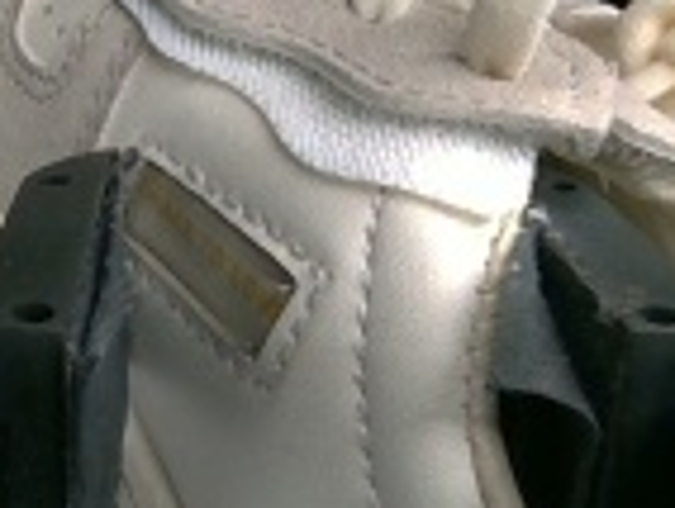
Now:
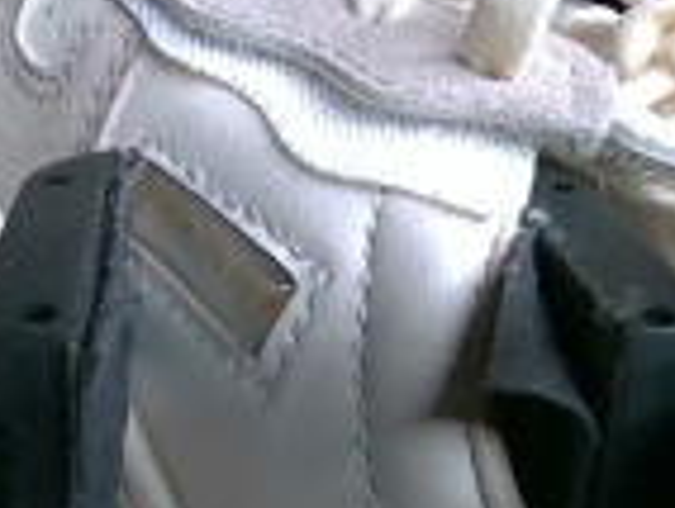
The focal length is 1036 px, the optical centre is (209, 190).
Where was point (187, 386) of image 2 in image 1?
moved
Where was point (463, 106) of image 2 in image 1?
moved
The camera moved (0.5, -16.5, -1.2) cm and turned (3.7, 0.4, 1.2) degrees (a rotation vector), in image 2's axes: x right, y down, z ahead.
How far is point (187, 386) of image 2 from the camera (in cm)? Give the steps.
In image 1: it moved, so can't triangulate
Estimated depth ~ 9.5 cm
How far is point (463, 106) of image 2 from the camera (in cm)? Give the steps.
In image 1: it moved, so can't triangulate
Estimated depth ~ 9.6 cm
